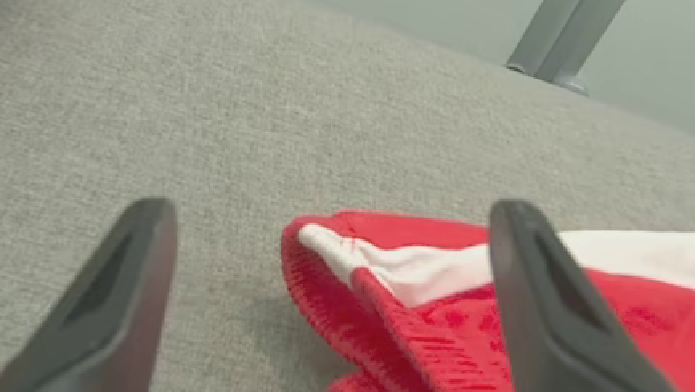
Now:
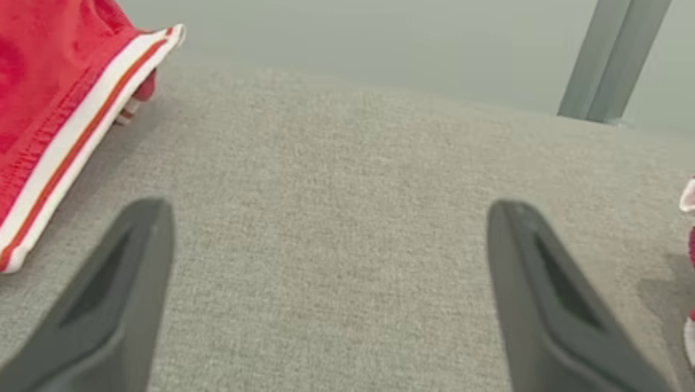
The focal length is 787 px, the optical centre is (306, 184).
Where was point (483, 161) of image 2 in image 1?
[431, 129]
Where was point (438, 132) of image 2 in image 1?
[377, 81]
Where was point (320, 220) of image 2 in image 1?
[198, 194]
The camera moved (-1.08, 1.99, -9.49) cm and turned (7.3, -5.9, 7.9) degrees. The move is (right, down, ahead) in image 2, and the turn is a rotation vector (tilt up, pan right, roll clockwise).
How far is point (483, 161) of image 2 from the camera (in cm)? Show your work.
Match in image 1: (431, 129)
Lens distortion: small
With the camera's turn undone = (431, 129) rotated by (-7.3, 5.9, -7.9) degrees = (513, 206)
Disparity in y = 206 - 161 = 45 px
Pixels from centre = 206 - 184 = 22 px
Depth = (focal length * move down - pixels from centre * move ahead) / disparity = (787 * 1.99 - 22 * (-9.49)) / 45 = (1566.13 - (-208.78)) / 45 = 1774.91 / 45 = 39.4 cm
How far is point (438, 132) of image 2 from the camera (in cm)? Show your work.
Match in image 1: (377, 81)
Lens distortion: small
With the camera's turn undone = (377, 81) rotated by (-7.3, 5.9, -7.9) degrees = (450, 166)
Disparity in y = 166 - 132 = 34 px
Pixels from centre = 166 - 184 = -18 px
Depth = (focal length * move down - pixels from centre * move ahead) / disparity = (787 * 1.99 - (-18) * (-9.49)) / 34 = (1566.13 - 170.82) / 34 = 1395.31 / 34 = 41.0 cm
